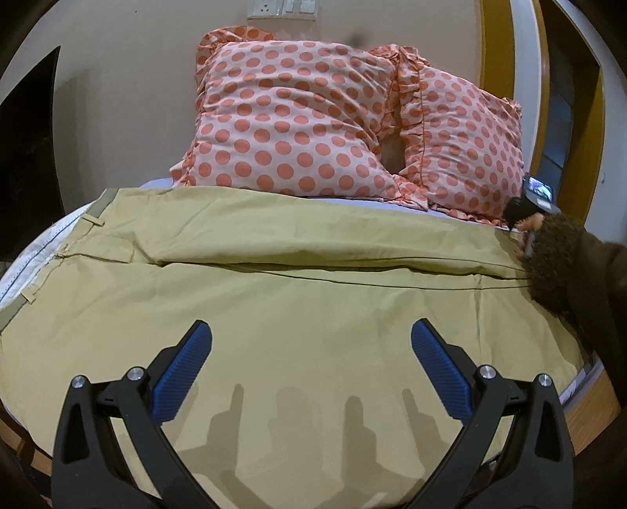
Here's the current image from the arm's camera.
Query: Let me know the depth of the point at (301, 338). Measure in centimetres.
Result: About 17.2 cm
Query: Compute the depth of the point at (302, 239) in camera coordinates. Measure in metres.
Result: About 0.249 m
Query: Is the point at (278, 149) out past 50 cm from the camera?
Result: No
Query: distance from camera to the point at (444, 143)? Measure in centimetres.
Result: About 43.5 cm
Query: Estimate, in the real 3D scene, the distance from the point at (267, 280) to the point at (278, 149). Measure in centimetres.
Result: About 27.0 cm
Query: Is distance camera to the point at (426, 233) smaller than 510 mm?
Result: Yes
